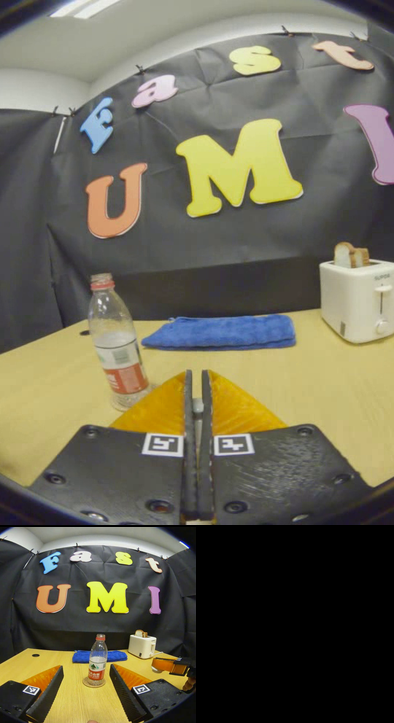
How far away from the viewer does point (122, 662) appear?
502mm

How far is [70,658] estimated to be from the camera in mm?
534

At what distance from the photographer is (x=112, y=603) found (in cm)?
73.2

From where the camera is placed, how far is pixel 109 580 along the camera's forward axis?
731 mm

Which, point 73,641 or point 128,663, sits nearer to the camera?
point 128,663

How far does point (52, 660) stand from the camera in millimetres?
470

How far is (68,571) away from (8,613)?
68.5 cm

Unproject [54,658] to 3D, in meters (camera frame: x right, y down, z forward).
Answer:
(-0.259, 0.236, 0.497)

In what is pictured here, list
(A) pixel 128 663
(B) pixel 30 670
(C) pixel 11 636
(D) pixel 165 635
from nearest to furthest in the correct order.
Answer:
(B) pixel 30 670
(A) pixel 128 663
(C) pixel 11 636
(D) pixel 165 635

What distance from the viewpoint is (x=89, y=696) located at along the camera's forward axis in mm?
218

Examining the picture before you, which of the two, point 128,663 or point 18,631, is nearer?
point 128,663

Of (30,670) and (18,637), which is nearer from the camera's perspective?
(30,670)

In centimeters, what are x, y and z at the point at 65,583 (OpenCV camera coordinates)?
(-26.3, -39.5, 69.0)

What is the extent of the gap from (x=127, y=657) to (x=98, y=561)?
0.970 meters

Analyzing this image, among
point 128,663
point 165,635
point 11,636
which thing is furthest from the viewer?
point 165,635

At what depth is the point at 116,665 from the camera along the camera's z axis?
0.141 meters

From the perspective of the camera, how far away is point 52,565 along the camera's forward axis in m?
0.675

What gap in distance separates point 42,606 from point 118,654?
2.269 ft

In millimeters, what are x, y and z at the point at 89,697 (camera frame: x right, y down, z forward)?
(-19, 256, 211)

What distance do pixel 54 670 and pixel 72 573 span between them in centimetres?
85.1

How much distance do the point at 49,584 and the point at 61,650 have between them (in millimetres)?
650

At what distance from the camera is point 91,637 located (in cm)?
71.0

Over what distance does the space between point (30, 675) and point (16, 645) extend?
545mm
